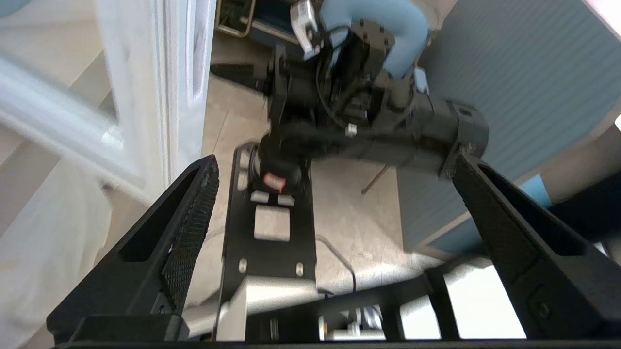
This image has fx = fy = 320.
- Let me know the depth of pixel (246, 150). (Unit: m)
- 0.620 meters
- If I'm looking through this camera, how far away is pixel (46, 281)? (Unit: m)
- 0.646 meters
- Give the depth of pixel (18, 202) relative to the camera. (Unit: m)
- 0.407 meters
